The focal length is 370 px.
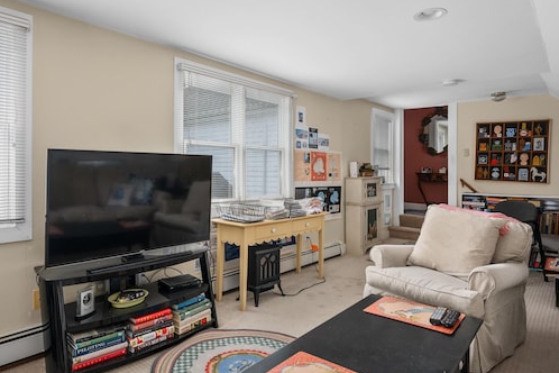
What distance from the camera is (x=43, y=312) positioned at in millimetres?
2060

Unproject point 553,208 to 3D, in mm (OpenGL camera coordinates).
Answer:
(3376, -263, -4800)

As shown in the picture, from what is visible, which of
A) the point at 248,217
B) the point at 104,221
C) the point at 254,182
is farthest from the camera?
the point at 254,182

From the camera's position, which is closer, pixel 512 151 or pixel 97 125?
pixel 97 125

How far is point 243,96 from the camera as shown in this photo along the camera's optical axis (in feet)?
12.0

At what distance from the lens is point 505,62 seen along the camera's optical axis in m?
3.48

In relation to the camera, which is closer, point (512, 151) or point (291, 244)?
point (291, 244)

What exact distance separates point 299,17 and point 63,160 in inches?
68.5

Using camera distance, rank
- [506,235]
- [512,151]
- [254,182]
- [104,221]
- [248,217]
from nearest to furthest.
[104,221]
[506,235]
[248,217]
[254,182]
[512,151]

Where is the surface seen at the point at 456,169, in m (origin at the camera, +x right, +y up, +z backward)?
(2.57, 0.26, -5.54)

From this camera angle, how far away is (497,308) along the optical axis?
2309mm

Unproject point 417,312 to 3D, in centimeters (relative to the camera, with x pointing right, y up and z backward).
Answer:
(71, -65, -198)

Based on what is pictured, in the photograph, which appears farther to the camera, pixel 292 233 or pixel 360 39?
pixel 292 233

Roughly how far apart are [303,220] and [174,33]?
6.87ft

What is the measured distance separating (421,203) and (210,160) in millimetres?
6082

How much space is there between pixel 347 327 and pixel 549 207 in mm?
4306

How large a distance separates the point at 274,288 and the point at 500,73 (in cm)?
317

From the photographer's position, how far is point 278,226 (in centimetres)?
339

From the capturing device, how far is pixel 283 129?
4218 mm

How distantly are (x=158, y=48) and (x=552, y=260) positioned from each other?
4750 millimetres

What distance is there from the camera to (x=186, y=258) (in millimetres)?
2598

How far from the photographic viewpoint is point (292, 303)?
10.8 ft

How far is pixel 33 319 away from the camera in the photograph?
7.35 feet
